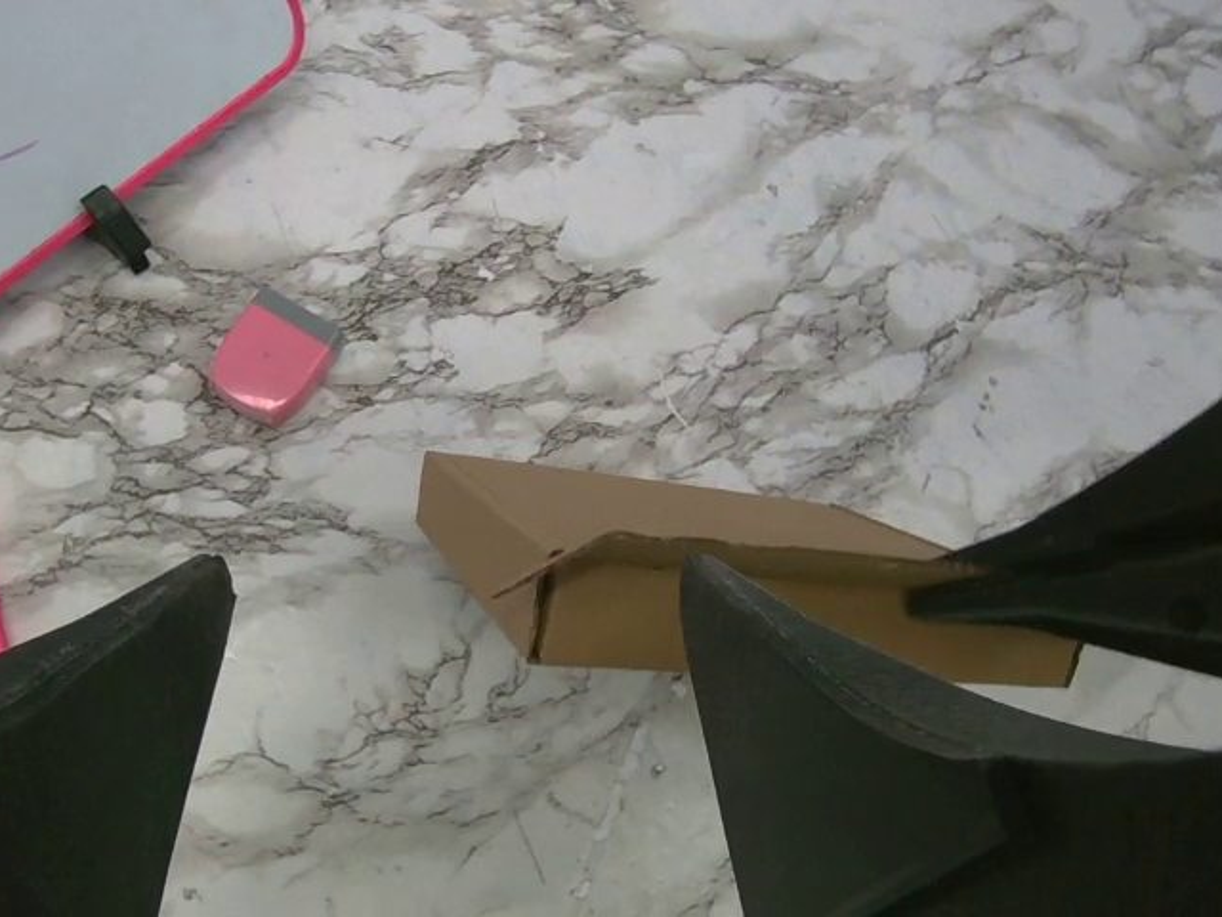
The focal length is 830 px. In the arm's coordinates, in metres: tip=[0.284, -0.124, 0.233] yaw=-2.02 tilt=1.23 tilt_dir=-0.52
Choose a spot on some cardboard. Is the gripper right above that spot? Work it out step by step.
Cardboard: pixel (566, 543)
Spot straight below the gripper: (368, 685)
Offset right in the picture ≈ 0.038 m
Offset up in the picture ≈ 0.022 m
Picture right, in the arm's axes = (cos(yaw), sin(yaw)) = (cos(-2.02), sin(-2.02)) = (-0.434, -0.901)
Picture up, in the arm's axes = (-sin(yaw), cos(yaw)) = (0.901, -0.434)
Move = offset right · picture right + offset up · picture up = 0.038 · (-0.434, -0.901) + 0.022 · (0.901, -0.434) = (0.003, -0.044) m
Goal = tip + move = (0.284, -0.124) + (0.003, -0.044) = (0.287, -0.168) m
Length of the move = √(0.003² + (-0.044)²) = 0.044 m
Lined up (within 0.02 m)? 0.044 ≥ 0.02, so no
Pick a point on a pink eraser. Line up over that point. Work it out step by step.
Pink eraser: pixel (273, 354)
Spot straight below the gripper: (368, 685)
Offset right in the picture ≈ -0.049 m
Offset up in the picture ≈ 0.138 m
Picture right, in the arm's axes = (cos(yaw), sin(yaw)) = (cos(-2.02), sin(-2.02)) = (-0.434, -0.901)
Picture up, in the arm's axes = (-sin(yaw), cos(yaw)) = (0.901, -0.434)
Move = offset right · picture right + offset up · picture up = -0.049 · (-0.434, -0.901) + 0.138 · (0.901, -0.434) = (0.146, -0.016) m
Goal = tip + move = (0.284, -0.124) + (0.146, -0.016) = (0.430, -0.140) m
Length of the move = √(0.146² + (-0.016)²) = 0.147 m
Lined up already (within 0.02 m)? 0.147 ≥ 0.02, so no
